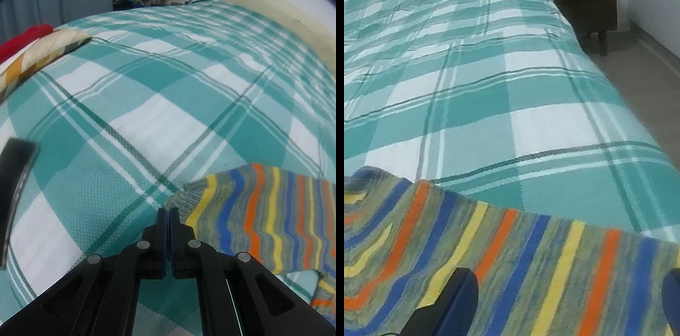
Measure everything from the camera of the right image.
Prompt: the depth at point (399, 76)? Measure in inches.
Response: 20.8 in

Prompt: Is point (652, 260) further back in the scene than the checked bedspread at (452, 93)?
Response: No

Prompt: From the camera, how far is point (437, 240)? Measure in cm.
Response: 25.7 cm

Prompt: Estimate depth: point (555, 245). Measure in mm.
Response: 230 mm

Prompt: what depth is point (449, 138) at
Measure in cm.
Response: 35.1 cm

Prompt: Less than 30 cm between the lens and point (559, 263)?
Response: Yes

